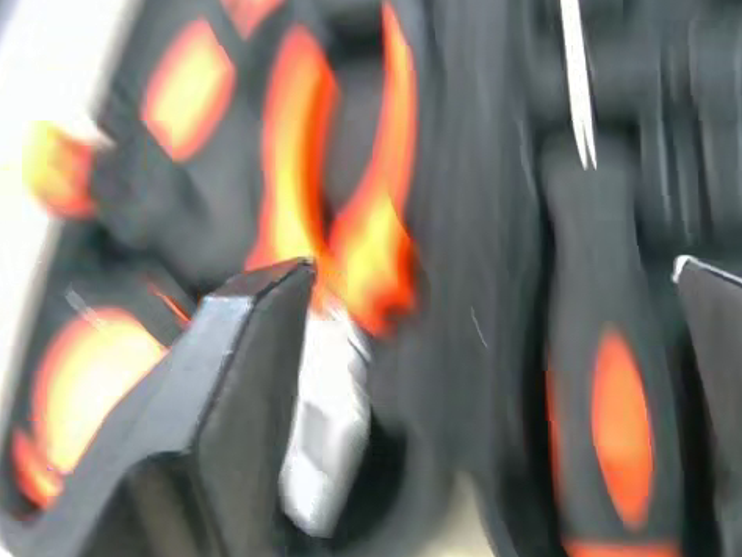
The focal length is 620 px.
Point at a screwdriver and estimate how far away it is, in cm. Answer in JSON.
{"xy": [612, 413], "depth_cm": 12.1}
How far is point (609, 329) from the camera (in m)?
0.13
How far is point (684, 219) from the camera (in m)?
0.14
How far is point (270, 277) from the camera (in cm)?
8.8
